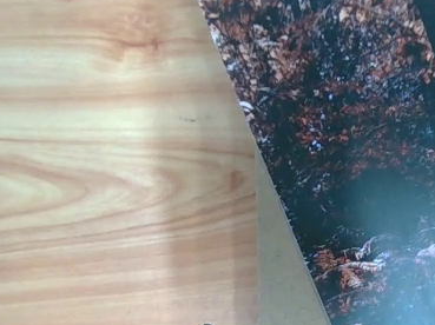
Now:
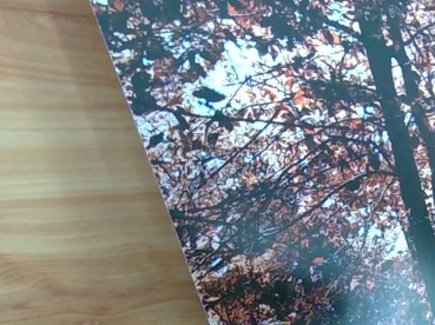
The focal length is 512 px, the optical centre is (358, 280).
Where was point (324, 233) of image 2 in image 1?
out of view
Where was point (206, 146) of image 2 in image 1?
out of view
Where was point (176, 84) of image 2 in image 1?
out of view
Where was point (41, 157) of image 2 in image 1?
out of view
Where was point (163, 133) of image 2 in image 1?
out of view
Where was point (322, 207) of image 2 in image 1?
out of view
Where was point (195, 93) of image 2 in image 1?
out of view
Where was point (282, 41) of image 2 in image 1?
out of view
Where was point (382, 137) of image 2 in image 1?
out of view
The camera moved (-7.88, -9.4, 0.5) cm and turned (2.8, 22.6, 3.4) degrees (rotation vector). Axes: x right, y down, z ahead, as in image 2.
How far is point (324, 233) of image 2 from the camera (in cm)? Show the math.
Match in image 1: out of view, so can't triangulate
Depth by eye ≈ 15.6 cm
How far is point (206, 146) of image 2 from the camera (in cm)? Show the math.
Match in image 1: out of view, so can't triangulate
Depth by eye ≈ 13.3 cm
